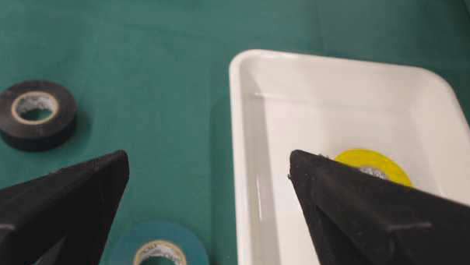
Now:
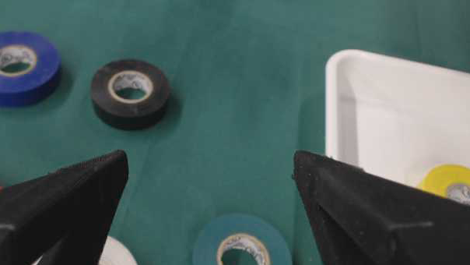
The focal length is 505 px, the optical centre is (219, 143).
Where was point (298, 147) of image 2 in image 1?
[210, 149]
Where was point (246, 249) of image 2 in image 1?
[164, 255]
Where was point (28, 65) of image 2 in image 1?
out of view
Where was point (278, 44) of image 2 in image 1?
[183, 50]
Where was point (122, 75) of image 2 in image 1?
[26, 97]
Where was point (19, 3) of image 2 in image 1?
out of view
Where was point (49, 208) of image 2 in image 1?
on the gripper
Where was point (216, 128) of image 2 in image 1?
[127, 140]
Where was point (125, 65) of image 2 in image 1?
[28, 87]
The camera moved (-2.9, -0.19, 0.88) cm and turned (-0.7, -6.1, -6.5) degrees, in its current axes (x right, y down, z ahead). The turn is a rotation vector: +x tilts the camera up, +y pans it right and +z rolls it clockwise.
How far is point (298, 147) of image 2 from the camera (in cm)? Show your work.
Same point in image 1: (210, 149)
Lens distortion: small
With the camera's turn undone = (210, 149) rotated by (0.7, 6.1, 6.5) degrees = (263, 145)
Shift in x = 263 - 298 = -35 px
Pixels from centre = 263 - 219 = 44 px
Depth = (focal length * move right - pixels from centre * move ahead) / shift = (505 * (-2.9) - 44 * 0.88) / (-35) = (-1464.5 - 38.72) / (-35) = -1503.22 / (-35) = 42.9 cm
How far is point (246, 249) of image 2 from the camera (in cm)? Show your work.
Same point in image 1: (164, 255)
Lens distortion: small
With the camera's turn undone = (164, 255) rotated by (0.7, 6.1, 6.5) degrees = (206, 244)
Shift in x = 206 - 246 = -40 px
Pixels from centre = 206 - 219 = -13 px
Depth = (focal length * move right - pixels from centre * move ahead) / shift = (505 * (-2.9) - (-13) * 0.88) / (-40) = (-1464.5 - (-11.44)) / (-40) = -1453.06 / (-40) = 36.3 cm
